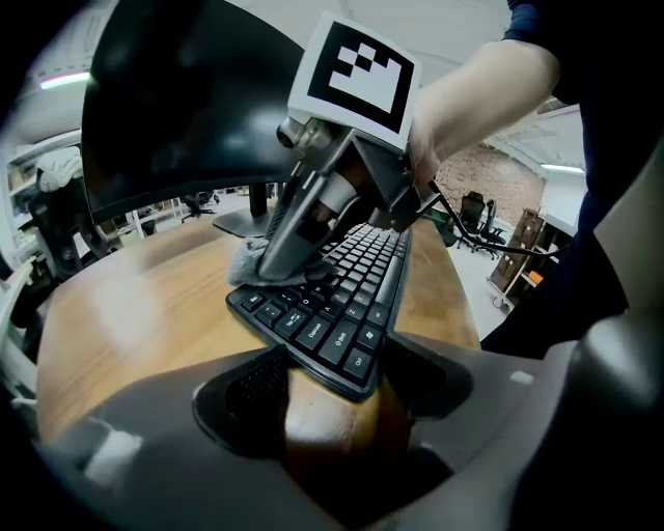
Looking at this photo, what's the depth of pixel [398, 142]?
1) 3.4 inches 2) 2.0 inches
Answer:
1
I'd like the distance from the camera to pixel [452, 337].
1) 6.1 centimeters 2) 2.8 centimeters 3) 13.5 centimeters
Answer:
3
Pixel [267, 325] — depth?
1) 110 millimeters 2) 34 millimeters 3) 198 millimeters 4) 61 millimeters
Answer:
1
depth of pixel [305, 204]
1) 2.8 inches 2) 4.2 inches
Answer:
2
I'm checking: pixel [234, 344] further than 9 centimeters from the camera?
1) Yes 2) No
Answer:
1
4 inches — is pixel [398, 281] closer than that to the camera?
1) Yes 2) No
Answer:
2
